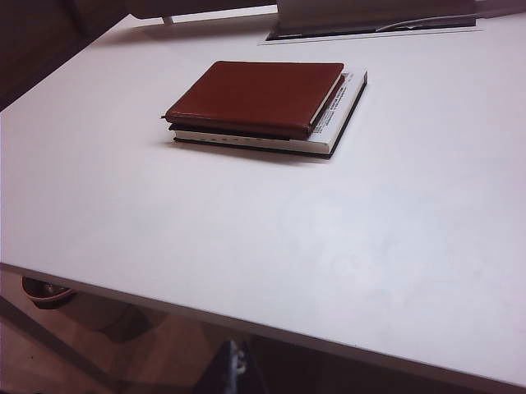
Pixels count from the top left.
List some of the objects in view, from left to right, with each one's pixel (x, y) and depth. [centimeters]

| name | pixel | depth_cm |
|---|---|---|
| brown leather notebook | [280, 99] | 48.7 |
| white book | [329, 127] | 45.7 |

